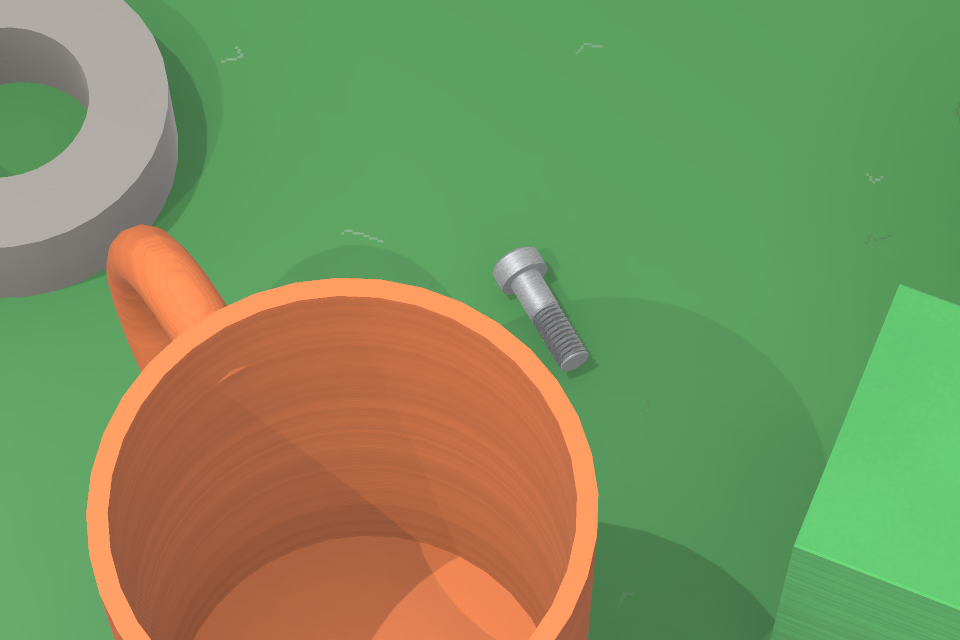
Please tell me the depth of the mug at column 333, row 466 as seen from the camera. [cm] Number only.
47
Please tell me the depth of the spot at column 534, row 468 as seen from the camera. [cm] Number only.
43
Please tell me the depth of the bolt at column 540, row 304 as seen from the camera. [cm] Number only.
51
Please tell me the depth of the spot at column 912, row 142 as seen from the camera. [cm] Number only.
53
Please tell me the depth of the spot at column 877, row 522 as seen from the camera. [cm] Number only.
44
